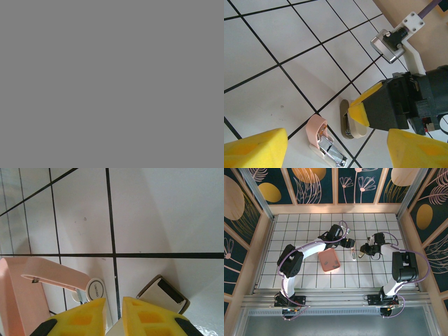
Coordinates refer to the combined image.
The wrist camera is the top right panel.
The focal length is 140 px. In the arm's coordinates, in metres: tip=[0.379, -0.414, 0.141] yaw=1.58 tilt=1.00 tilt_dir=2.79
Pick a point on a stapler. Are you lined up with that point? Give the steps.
Stapler: at (327, 143)
Going straight down, the gripper lands at: (292, 143)
Offset right in the image ≈ 0.045 m
Offset up in the image ≈ 0.001 m
Image right, in the arm's axes = (cos(yaw), sin(yaw)) = (cos(1.58), sin(1.58)) = (-0.009, 1.000)
Image up, in the arm's axes = (-sin(yaw), cos(yaw)) = (-1.000, -0.009)
Move = offset right × image right + offset up × image up = 0.045 × (-0.009, 1.000) + 0.001 × (-1.000, -0.009) = (-0.001, 0.045) m
Target = tip + move = (0.379, -0.414) + (-0.001, 0.045) = (0.378, -0.369) m
Length of the move = √((-0.001)² + 0.045²) = 0.045 m
Lined up (within 0.02 m)? 0.045 ≥ 0.02, so no
